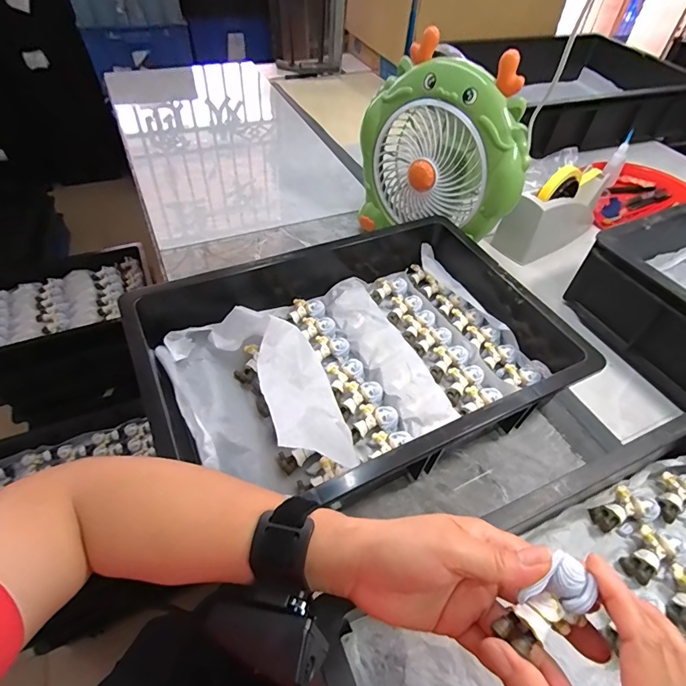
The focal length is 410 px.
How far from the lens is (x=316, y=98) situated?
1.183 meters

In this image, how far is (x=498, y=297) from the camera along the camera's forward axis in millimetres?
576

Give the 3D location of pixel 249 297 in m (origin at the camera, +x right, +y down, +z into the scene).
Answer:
(-0.125, -0.059, 0.555)

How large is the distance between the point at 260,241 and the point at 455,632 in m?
0.611

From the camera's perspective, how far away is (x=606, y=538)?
0.388 meters

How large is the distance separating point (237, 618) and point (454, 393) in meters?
0.315

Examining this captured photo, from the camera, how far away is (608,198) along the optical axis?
0.750m

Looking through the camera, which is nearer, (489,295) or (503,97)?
(503,97)

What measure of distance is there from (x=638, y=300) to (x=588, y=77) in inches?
40.89

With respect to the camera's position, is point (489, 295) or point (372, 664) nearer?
point (372, 664)

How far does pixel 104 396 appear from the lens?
1.338m

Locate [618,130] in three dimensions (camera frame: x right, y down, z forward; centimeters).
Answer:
(60.4, -46.4, 91.0)

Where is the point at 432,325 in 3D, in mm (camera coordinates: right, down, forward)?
(115, -21, 524)

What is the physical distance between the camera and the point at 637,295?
1.662 feet

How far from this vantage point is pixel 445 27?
100.0cm

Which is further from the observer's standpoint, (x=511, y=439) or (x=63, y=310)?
(x=63, y=310)

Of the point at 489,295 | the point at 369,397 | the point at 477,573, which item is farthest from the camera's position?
the point at 489,295

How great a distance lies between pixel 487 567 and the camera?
21.6 cm

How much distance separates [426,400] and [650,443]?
20.6 centimetres

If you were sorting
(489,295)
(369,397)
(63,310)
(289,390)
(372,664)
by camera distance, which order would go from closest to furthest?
(372,664) → (289,390) → (369,397) → (489,295) → (63,310)

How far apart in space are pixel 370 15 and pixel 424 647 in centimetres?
138.7

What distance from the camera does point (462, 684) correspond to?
0.310m

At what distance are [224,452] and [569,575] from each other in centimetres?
28.9
